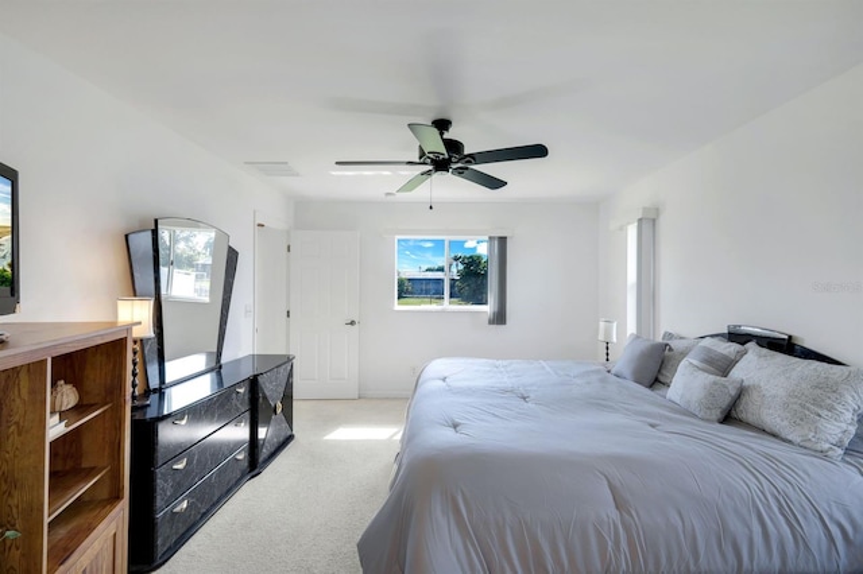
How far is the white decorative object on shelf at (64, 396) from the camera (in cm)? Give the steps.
Edge pixels: (62, 379), (62, 411)
True span ≈ 12.2 cm
Span in the image = 411 − 379 = 32 px
Focal length ≈ 420 px
Distance from the camera = focal length × true span ÷ span in the image = 420 × 12.2 ÷ 32 = 160.1 cm
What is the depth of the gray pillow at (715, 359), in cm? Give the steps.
Edge pixels: (685, 358), (745, 350)
True span ≈ 36.3 cm
Span in the image = √((745 − 685)² + (358 − 350)²) = 61 px
Distance from the camera = focal length × true span ÷ span in the image = 420 × 36.3 ÷ 61 = 249.9 cm
